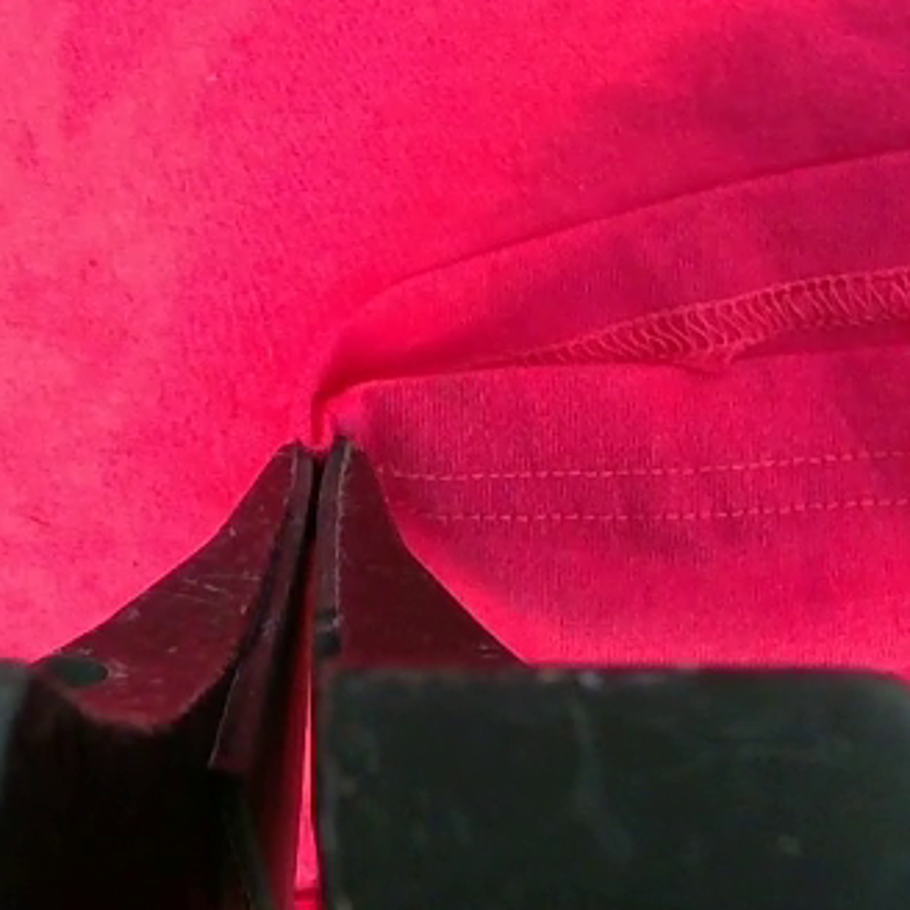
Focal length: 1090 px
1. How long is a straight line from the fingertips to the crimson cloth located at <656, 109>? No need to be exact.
About 0.07 meters.
